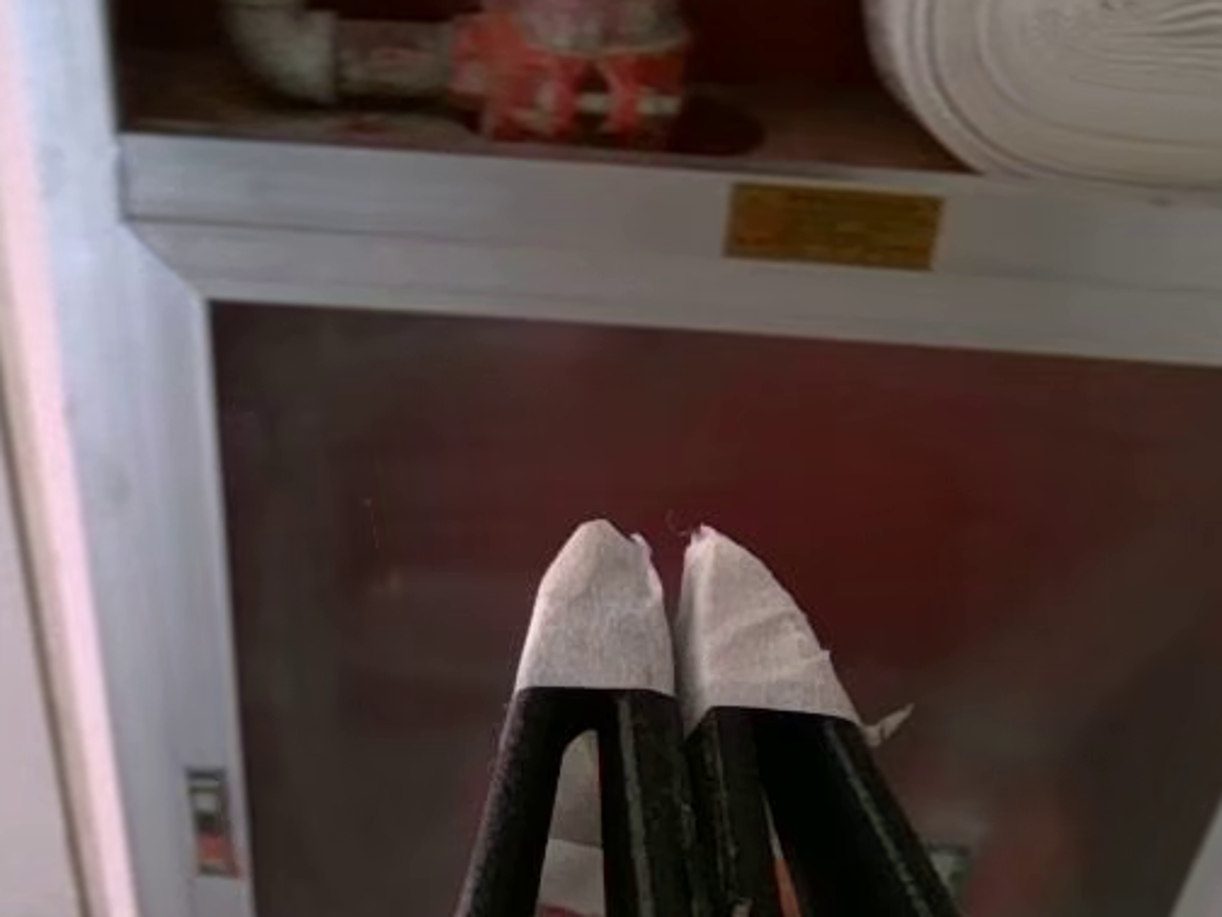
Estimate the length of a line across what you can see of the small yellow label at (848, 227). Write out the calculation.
Real size: about 9.1 cm
Opposite edges: (729, 218), (937, 234)
Size in the image = sqrt((937 - 729)^2 + (234 - 218)^2) = 209 px
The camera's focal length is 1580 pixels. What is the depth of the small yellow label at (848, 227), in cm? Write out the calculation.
Distance from the camera = focal length * real size / size in the image = 1580 * 9.1 / 209 = 68.8 cm
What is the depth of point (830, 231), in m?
0.687
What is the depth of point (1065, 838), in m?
0.912
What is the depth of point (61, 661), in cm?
114.2
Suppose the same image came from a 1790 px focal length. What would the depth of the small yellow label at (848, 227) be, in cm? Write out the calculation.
Distance from the camera = focal length * real size / size in the image = 1790 * 9.1 / 209 = 77.9 cm
